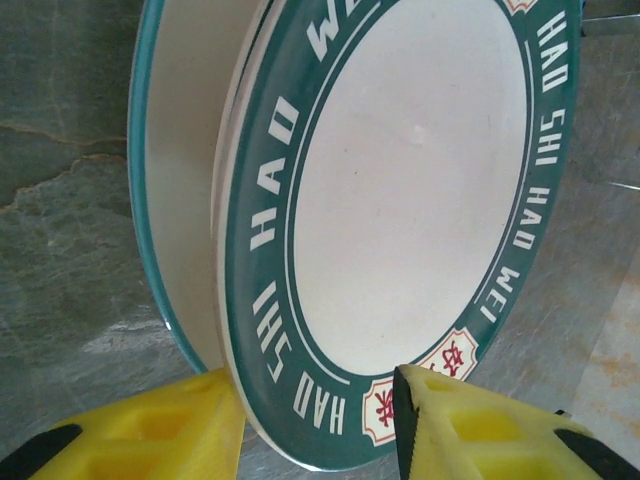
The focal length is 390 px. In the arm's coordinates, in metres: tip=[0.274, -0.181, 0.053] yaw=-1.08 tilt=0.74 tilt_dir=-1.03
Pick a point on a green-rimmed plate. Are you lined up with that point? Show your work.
Green-rimmed plate: at (392, 152)
Going straight down, the gripper lands at: (294, 365)
Gap right in the image ~ 0.053 m
Gap up in the image ~ 0.044 m
Image right, in the arm's axes = (cos(yaw), sin(yaw)) = (cos(-1.08), sin(-1.08)) = (0.471, -0.882)
Image up, in the arm's axes = (-sin(yaw), cos(yaw)) = (0.882, 0.471)
Move = gap right * image right + gap up * image up = 0.053 * (0.471, -0.882) + 0.044 * (0.882, 0.471) = (0.064, -0.026) m
Target = tip + move = (0.274, -0.181) + (0.064, -0.026) = (0.338, -0.207) m
Distance to move = sqrt(0.064**2 + (-0.026)**2) = 0.069 m
Lined up (within 0.02 m)? 0.069 >= 0.02, so no
